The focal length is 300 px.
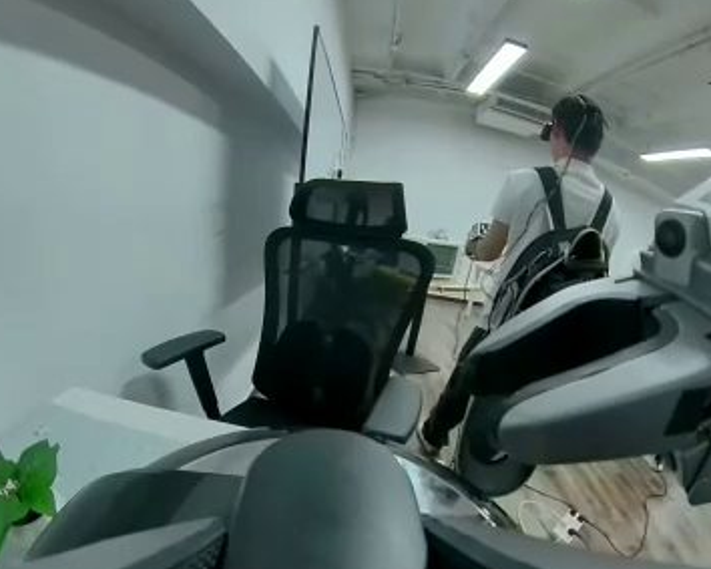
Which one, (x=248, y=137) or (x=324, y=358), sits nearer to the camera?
(x=324, y=358)

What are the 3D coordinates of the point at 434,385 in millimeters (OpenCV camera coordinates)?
(616, 737, 2191)

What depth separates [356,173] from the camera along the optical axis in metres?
4.562

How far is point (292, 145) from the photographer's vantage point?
1.944 meters

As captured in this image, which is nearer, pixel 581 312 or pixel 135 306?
pixel 581 312

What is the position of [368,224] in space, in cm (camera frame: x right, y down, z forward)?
(3.8, -17.5, 90.8)

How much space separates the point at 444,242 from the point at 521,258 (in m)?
1.401

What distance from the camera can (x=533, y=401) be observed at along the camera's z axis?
89 mm

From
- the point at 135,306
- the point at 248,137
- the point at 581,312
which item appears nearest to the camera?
the point at 581,312

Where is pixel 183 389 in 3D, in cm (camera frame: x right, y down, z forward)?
(-57.2, 32.4, 86.9)

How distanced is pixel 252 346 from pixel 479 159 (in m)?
4.359

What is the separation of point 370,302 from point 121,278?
2.143 ft

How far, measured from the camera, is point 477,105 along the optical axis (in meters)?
4.438

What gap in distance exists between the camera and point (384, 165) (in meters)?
4.532

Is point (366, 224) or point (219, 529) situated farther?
point (366, 224)

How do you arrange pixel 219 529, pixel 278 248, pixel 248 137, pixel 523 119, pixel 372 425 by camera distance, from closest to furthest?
pixel 219 529 → pixel 372 425 → pixel 278 248 → pixel 248 137 → pixel 523 119

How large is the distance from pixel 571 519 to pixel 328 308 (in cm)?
140.2

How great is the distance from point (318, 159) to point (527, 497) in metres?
1.778

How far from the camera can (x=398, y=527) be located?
0.257ft

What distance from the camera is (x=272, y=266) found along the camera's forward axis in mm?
973

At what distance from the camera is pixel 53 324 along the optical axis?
1.302ft

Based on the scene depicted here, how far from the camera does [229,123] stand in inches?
42.33

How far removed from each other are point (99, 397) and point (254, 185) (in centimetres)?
121.3
